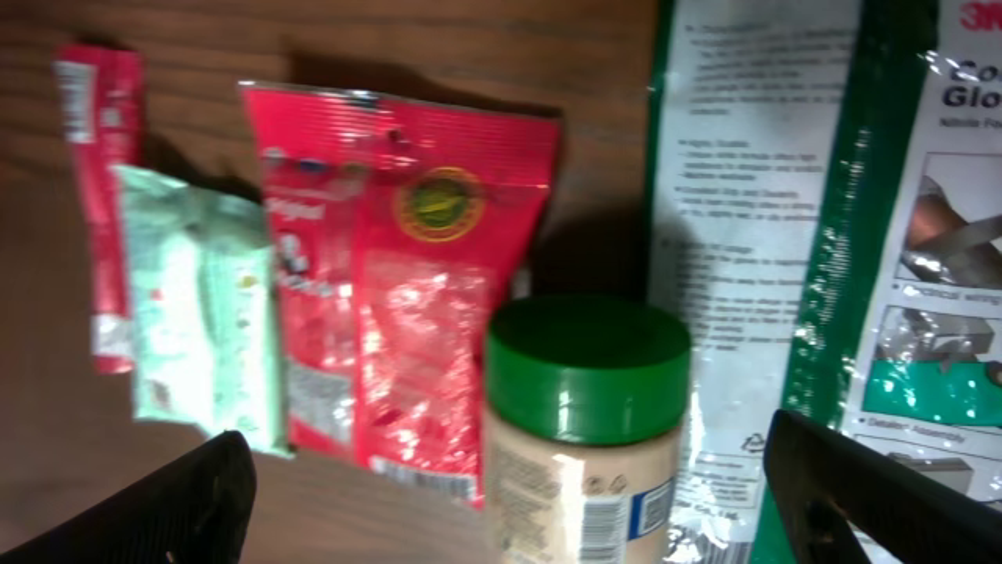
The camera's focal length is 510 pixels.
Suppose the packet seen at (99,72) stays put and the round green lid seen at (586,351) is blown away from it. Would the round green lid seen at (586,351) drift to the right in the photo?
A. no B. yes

B

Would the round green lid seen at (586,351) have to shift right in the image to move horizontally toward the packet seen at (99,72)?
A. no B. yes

A

